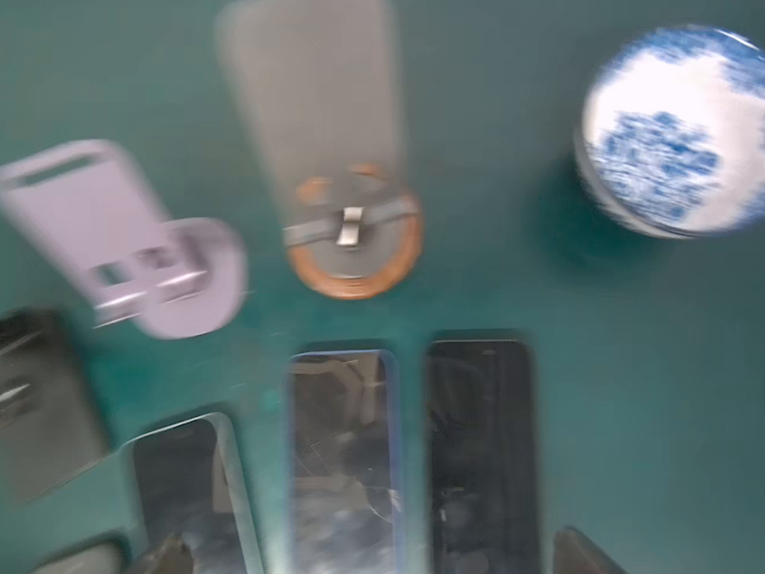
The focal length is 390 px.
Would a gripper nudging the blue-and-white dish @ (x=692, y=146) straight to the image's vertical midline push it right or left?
left
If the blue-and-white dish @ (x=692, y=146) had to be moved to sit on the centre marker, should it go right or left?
left
